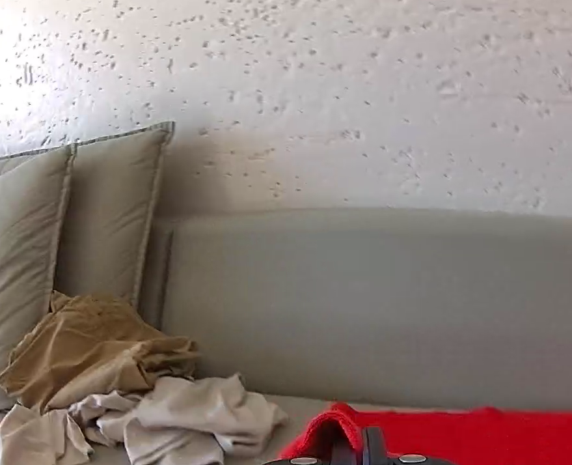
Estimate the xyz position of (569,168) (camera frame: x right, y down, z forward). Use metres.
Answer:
(0.416, -0.113, 0.633)

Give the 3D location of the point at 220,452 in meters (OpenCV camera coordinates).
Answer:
(-0.074, 0.226, 0.465)

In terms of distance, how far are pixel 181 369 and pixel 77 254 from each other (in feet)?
0.89

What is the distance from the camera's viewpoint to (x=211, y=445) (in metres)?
0.48

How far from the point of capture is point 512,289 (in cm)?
56.7

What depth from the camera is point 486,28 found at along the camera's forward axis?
0.65m

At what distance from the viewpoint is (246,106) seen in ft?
2.73

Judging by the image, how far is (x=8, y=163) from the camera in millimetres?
957

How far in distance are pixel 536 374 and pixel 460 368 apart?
0.10 metres

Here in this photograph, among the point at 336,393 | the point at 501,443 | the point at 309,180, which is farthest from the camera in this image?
the point at 309,180

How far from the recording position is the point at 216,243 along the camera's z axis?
76.9cm

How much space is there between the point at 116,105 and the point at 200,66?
0.710 ft

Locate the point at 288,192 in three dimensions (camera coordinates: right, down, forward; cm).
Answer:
(0.4, -6.8, 82.2)

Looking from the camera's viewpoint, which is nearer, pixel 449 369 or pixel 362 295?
pixel 449 369

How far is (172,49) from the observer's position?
0.88 metres

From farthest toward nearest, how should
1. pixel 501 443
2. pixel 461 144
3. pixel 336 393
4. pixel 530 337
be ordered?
pixel 461 144 → pixel 336 393 → pixel 530 337 → pixel 501 443

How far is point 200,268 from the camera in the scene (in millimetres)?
768

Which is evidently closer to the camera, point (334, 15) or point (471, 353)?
point (471, 353)

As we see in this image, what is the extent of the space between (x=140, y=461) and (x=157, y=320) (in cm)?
34.4

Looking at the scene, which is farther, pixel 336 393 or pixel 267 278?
pixel 267 278

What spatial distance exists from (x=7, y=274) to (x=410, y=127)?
66.7cm

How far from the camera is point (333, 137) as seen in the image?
778mm

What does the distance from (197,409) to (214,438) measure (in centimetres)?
3.9
